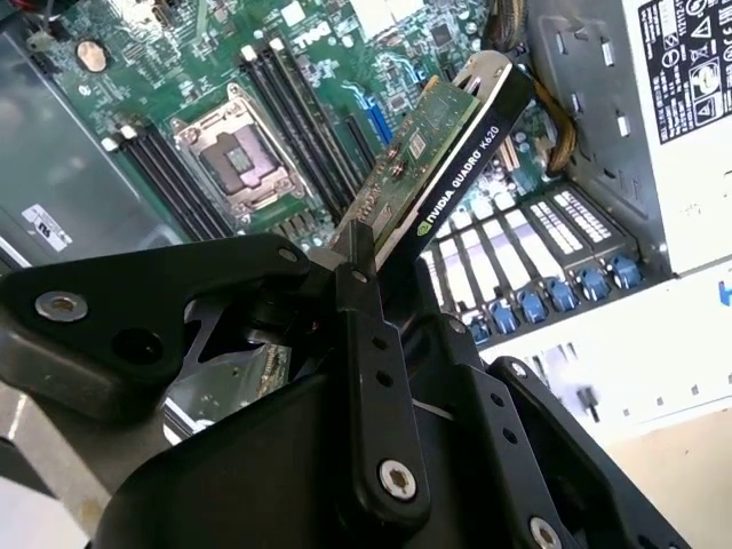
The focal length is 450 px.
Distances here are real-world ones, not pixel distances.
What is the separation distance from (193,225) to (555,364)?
0.41 m

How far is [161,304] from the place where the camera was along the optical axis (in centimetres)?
7.6

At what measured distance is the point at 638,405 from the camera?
1.800 feet

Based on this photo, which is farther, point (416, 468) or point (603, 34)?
point (603, 34)

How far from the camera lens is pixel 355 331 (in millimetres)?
89

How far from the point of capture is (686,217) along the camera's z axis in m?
0.24

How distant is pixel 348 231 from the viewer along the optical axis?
142 millimetres

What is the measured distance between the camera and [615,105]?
0.786 ft

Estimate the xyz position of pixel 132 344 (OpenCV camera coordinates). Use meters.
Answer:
(-0.035, 0.011, 0.068)

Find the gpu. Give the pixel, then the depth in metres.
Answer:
(452, 137), 0.124 metres

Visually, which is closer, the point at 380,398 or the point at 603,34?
the point at 380,398

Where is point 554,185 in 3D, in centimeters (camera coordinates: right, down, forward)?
(15.9, -7.4, 37.8)

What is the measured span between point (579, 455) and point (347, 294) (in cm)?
5.9

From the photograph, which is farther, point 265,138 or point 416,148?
point 265,138

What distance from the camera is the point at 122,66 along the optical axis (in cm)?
33.5

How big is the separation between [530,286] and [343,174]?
0.17 metres

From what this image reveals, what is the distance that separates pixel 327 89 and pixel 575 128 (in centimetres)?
18.2

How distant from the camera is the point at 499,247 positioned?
0.35 m
